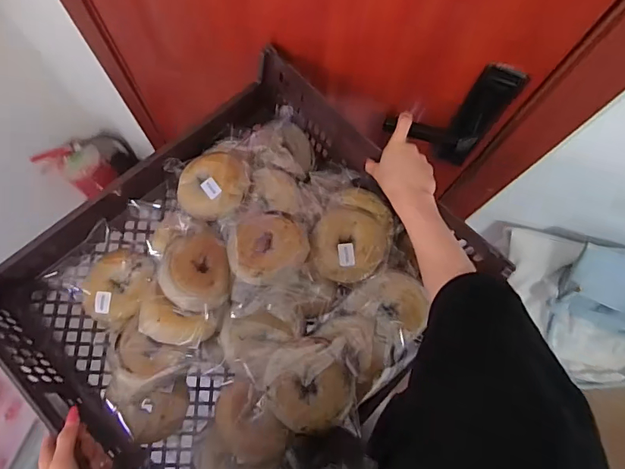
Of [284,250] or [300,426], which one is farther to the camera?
[284,250]

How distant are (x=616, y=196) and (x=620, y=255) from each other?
12.1 centimetres

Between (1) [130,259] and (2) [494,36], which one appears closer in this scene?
(2) [494,36]

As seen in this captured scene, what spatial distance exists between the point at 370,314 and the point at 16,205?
95.2 cm

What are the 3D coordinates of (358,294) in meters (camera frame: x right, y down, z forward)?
(0.063, 0.084, 0.618)

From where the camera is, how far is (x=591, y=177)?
32.49 inches

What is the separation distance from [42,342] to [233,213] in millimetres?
310

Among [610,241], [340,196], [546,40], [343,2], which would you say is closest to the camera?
[546,40]

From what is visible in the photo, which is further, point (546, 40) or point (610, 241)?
point (610, 241)

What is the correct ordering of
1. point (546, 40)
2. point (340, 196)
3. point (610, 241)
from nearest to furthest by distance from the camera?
point (546, 40) < point (340, 196) < point (610, 241)

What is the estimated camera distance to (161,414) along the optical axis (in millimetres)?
548

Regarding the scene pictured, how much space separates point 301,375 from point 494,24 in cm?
45.5

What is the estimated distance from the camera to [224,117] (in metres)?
0.71

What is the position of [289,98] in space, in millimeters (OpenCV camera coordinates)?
(-39, -224, 722)

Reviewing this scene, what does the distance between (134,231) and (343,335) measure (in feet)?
1.19

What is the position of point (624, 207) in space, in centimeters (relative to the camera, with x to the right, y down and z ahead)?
(52.4, -4.5, 77.8)

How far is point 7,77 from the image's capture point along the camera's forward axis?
934 millimetres

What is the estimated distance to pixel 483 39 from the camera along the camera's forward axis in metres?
0.52

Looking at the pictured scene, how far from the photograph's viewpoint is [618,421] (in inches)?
41.47

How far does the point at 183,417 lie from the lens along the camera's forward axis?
0.57 metres

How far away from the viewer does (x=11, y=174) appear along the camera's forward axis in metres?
1.01

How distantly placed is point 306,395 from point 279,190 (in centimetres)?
28.8

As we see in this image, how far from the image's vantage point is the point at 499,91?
1.876 feet
